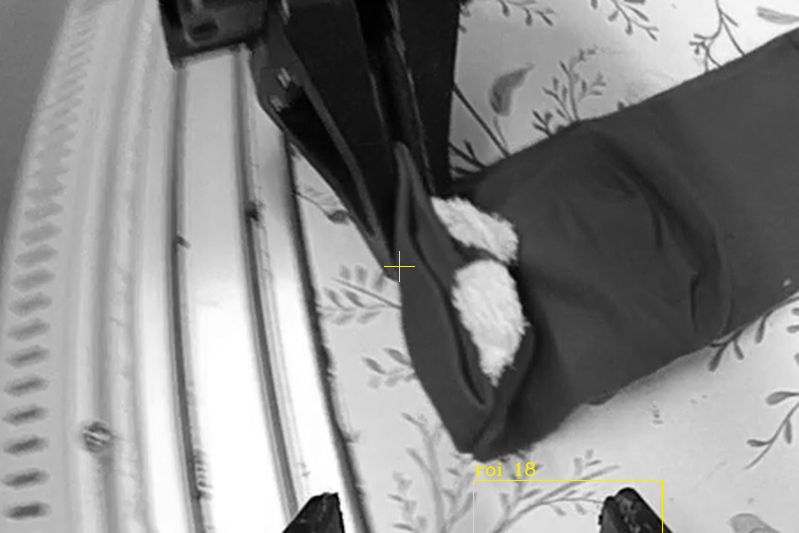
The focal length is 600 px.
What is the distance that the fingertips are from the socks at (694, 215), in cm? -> About 10.8 cm from the socks at (694, 215).
